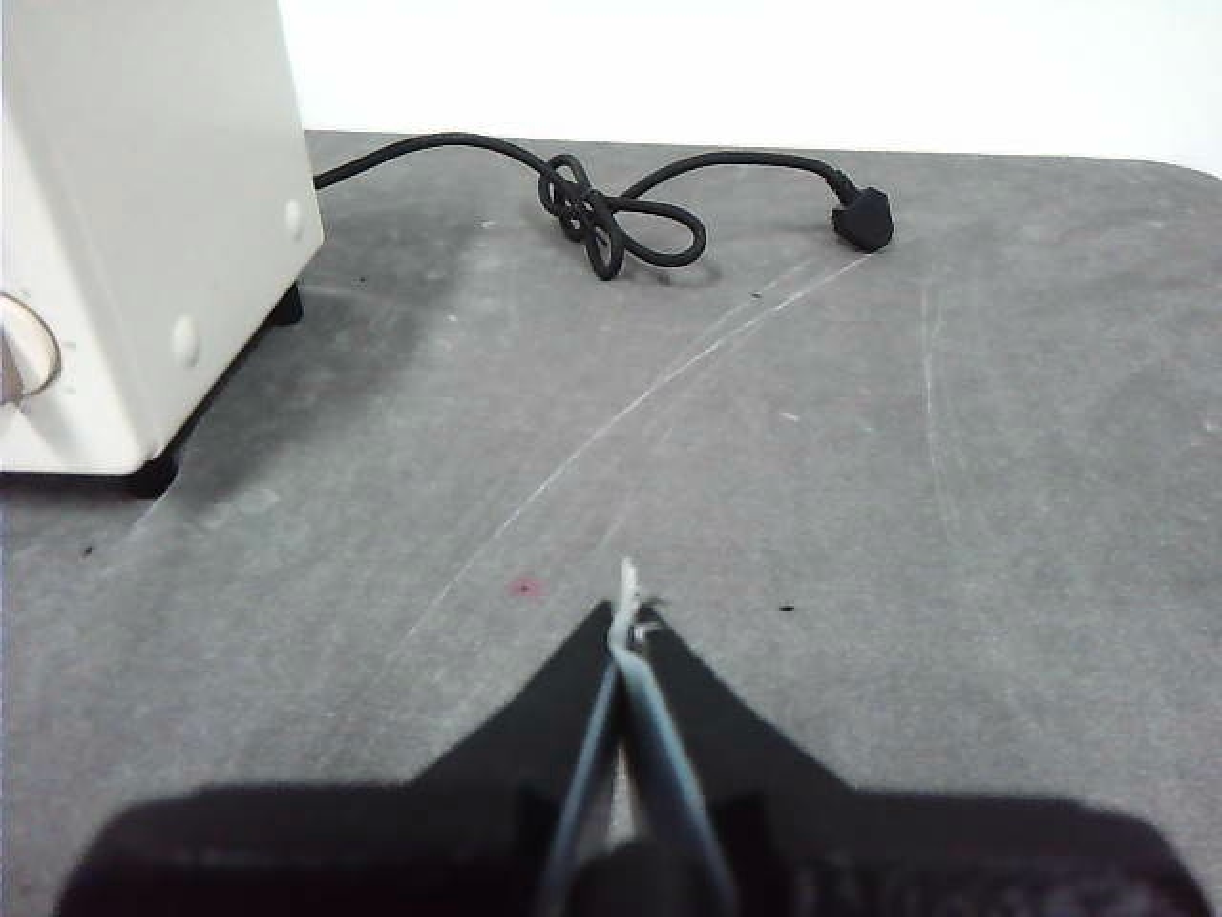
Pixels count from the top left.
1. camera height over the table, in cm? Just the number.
20.7
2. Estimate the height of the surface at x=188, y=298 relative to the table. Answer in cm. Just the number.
6.6
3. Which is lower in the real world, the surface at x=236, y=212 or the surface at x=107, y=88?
surface at x=236, y=212
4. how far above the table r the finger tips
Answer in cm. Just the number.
10.8
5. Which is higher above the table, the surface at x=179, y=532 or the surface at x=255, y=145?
surface at x=255, y=145
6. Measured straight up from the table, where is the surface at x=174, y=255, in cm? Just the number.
8.3
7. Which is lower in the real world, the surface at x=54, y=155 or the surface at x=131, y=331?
surface at x=131, y=331
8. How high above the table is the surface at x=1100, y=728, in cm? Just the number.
0.0
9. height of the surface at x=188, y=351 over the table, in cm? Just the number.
5.0
